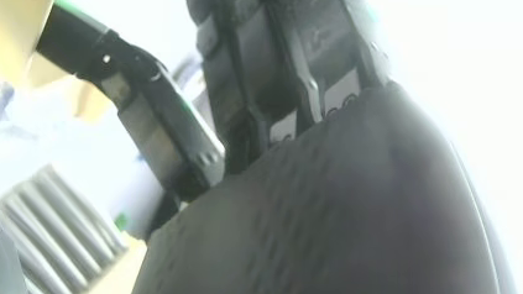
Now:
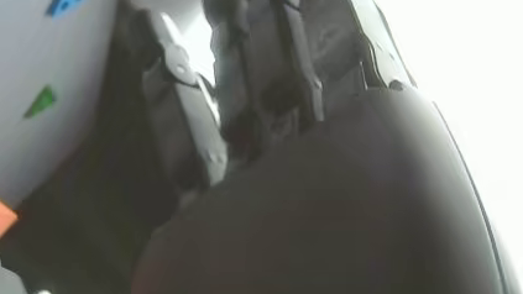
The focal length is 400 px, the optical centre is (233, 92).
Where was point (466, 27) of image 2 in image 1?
[507, 184]
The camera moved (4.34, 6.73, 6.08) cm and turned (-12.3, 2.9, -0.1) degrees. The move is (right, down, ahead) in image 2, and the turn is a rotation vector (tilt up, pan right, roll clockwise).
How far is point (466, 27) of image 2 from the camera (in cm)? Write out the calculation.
In image 1: (507, 184)
Lens distortion: small
Corrected for the turn = (507, 184) rotated by (12.3, -2.9, 0.1) degrees = (472, 95)
Parallax in y = 95 - 27 = 68 px
Pixels from centre = 95 - 92 = 3 px
Depth = (focal length * move down - pixels from centre * move ahead) / parallax = (400 * 6.73 - 3 * 6.08) / 68 = (2692 - 18.24) / 68 = 2673.76 / 68 = 39.3 cm
